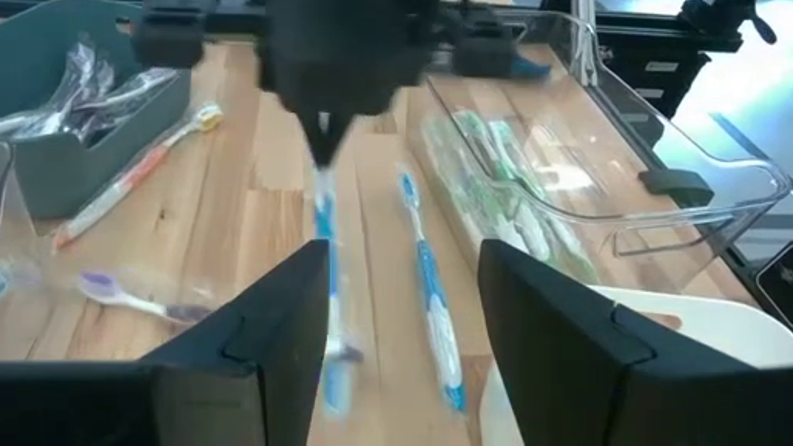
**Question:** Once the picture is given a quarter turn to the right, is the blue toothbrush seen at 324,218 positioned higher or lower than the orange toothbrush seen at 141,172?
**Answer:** lower

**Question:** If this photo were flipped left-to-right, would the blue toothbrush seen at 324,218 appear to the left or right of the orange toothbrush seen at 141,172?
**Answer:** left

